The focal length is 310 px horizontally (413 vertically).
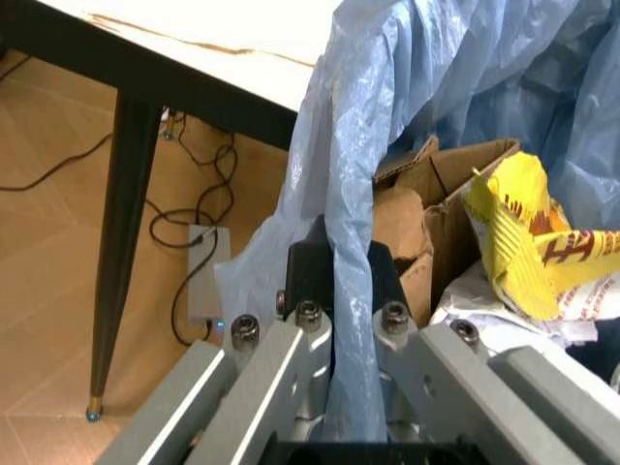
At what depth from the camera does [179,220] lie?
1068 millimetres

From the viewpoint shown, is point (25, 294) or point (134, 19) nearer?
point (134, 19)

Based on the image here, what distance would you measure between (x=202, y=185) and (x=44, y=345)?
598 millimetres

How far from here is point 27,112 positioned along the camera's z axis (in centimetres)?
101.6

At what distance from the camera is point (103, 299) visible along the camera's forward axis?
49.8 cm

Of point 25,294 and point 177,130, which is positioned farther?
point 177,130

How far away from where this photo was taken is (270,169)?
137.6 cm

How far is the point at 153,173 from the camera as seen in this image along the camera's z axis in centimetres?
110.8

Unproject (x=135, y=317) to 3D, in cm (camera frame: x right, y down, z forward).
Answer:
(-48.1, 17.1, 87.1)

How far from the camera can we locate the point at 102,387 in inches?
26.02

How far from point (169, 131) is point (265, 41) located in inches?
42.27

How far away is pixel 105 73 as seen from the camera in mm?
265

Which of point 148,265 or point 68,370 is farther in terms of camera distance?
point 148,265

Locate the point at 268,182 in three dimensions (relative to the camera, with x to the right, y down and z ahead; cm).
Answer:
(-16.2, -16.9, 133.3)

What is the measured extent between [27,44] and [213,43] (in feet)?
0.498

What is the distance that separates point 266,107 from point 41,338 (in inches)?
32.79

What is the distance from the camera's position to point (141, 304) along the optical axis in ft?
2.927
